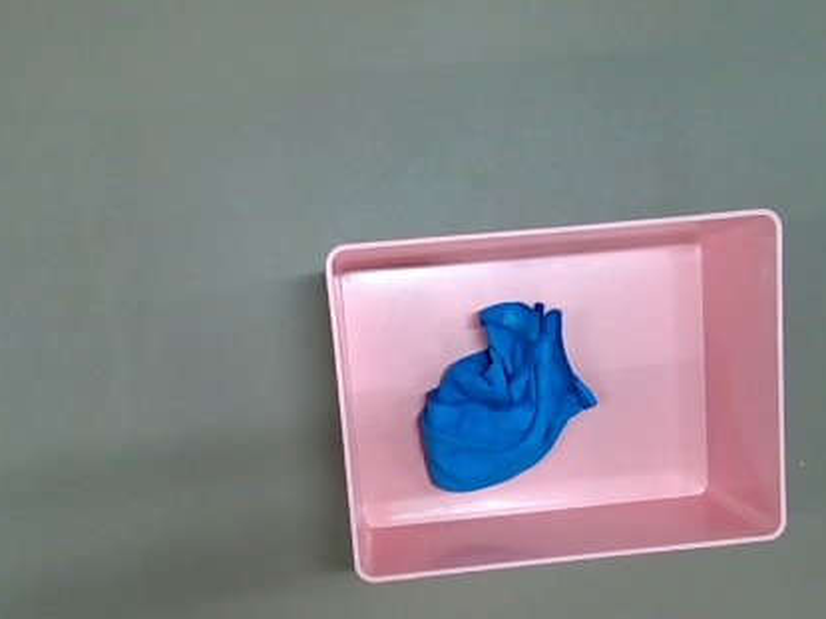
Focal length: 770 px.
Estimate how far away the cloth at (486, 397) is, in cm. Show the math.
Actual size ≈ 12.8 cm
Edges: (420, 425), (567, 364)
Size in pixels = sqrt((567 - 420)^2 + (425 - 364)^2) = 159 px
Distance from the camera = focal length * actual size / size in pixels = 770 * 12.8 / 159 = 62.0 cm
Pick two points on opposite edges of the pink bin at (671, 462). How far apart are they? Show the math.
Actual size ≈ 33.1 cm
Edges: (342, 414), (781, 378)
Size in pixels = sqrt((781 - 342)^2 + (414 - 378)^2) = 440 px
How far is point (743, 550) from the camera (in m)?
0.67
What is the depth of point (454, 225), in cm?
62.1
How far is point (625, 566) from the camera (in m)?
0.67
